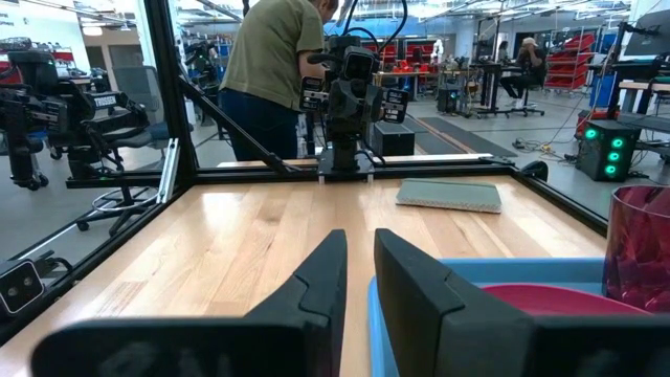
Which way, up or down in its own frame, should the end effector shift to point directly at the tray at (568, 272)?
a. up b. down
b. down
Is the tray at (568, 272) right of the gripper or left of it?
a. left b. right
b. right
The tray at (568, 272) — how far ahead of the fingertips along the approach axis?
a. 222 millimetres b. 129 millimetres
a. 222 millimetres
